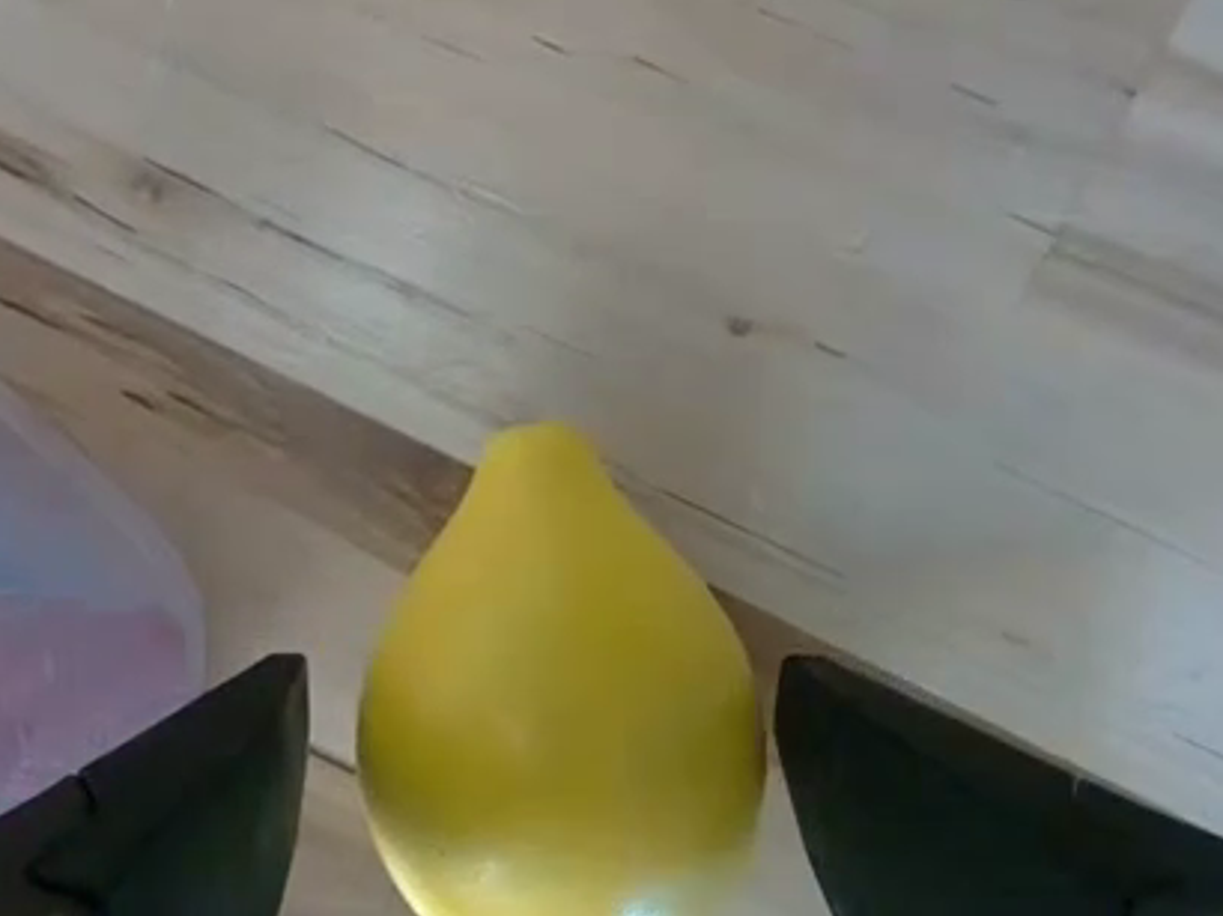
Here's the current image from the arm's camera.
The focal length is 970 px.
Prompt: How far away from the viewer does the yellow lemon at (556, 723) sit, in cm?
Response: The yellow lemon at (556, 723) sits about 9.1 cm away.

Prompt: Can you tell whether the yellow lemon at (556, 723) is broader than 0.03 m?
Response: yes

